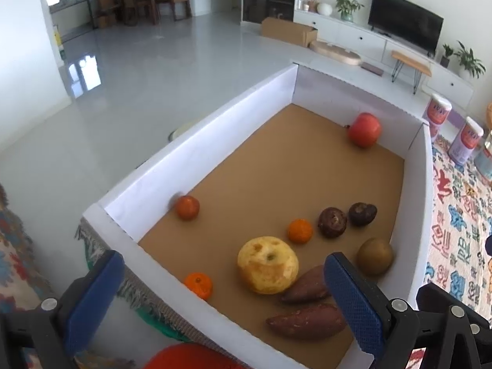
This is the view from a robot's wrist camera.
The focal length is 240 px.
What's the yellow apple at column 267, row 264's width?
0.064 m
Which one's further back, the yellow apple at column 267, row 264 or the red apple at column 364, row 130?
The red apple
